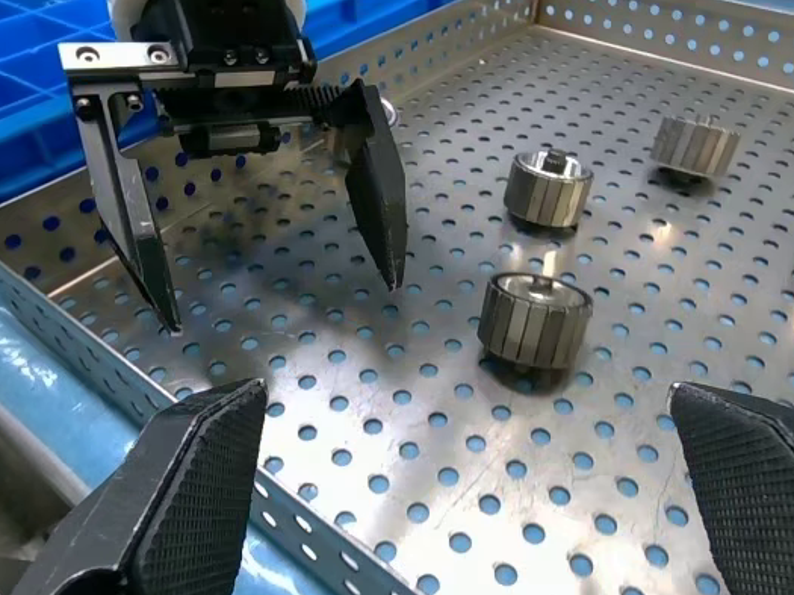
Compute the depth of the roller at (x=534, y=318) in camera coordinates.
about 187 mm
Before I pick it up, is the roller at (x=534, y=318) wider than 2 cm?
yes
